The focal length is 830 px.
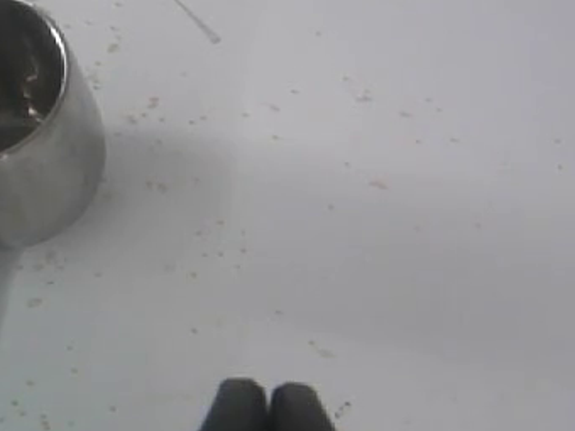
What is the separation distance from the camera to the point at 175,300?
32.7 cm

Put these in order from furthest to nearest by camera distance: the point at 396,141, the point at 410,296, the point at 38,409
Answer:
the point at 396,141, the point at 410,296, the point at 38,409

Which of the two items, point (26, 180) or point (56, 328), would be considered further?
point (56, 328)

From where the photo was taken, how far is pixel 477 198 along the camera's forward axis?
0.353 m

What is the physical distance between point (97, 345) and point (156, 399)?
1.25 inches

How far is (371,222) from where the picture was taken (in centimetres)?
34.6

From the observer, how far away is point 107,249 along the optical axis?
336mm

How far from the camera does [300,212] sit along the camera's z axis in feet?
1.138

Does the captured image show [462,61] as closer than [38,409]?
No

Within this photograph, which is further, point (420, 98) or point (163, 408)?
point (420, 98)

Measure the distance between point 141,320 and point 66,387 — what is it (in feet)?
0.122

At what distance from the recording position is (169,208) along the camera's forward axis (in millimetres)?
346

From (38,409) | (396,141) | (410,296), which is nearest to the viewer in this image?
(38,409)

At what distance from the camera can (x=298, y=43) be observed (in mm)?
388

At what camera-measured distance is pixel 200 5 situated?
39.6cm

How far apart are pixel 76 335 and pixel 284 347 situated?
0.263 ft

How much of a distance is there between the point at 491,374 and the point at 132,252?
0.488 ft

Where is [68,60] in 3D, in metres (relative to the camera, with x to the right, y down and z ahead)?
(-0.073, -0.052, 0.282)

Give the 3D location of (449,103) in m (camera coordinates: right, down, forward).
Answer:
(0.072, -0.050, 0.375)

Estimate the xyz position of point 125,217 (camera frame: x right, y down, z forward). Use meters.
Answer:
(-0.067, 0.001, 0.343)

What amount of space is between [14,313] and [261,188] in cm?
11.1

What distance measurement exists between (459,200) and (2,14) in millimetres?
192

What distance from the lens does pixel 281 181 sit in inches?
13.92
